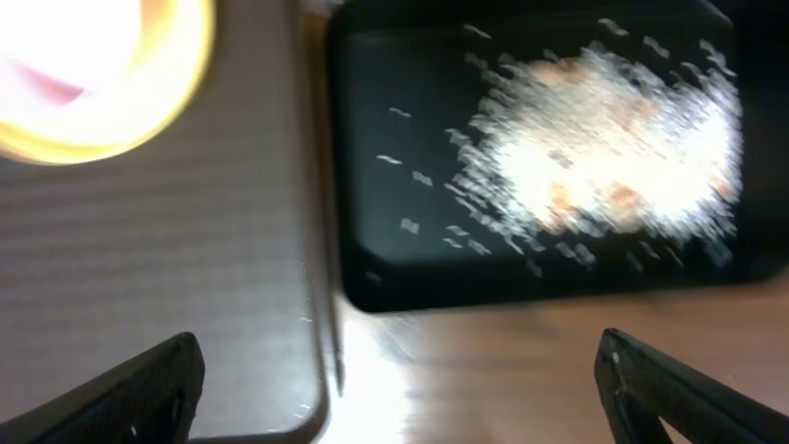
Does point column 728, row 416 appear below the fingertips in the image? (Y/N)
Y

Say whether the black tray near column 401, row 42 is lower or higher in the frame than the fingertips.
higher

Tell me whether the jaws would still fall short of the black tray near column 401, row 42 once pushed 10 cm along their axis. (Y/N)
Y

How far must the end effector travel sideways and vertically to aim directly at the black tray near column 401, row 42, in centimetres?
right by 0.5 cm; up by 6.8 cm

